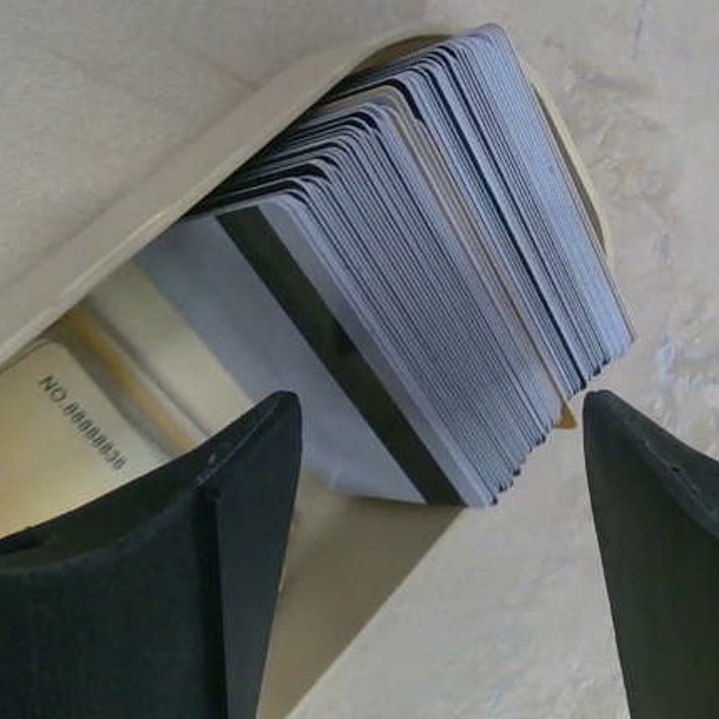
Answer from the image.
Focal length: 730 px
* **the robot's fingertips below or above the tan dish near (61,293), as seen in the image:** Below
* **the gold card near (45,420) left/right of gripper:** Left
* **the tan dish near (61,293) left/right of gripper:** Left
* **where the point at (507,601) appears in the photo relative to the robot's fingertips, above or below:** Below
